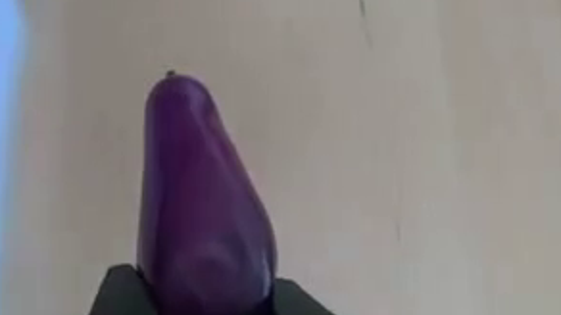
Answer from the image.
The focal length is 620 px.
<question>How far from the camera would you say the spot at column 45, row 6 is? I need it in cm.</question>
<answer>24.1 centimetres</answer>
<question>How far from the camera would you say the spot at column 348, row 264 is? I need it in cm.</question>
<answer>21.5 centimetres</answer>
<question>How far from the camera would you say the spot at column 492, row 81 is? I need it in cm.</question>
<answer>25.0 centimetres</answer>
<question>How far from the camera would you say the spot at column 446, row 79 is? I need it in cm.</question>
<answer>24.8 centimetres</answer>
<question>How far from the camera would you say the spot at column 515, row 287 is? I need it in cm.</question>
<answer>21.9 centimetres</answer>
